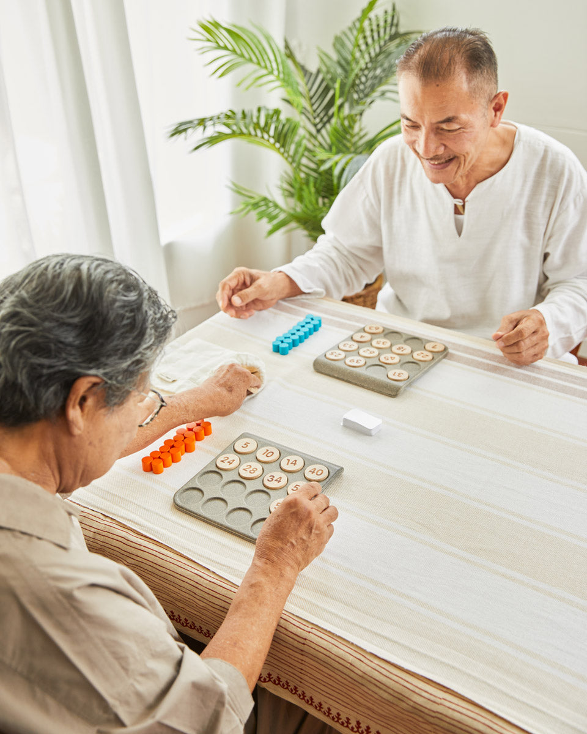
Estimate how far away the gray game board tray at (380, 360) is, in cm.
158.0
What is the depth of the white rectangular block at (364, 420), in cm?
135.7
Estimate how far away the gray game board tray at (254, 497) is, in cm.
118.8
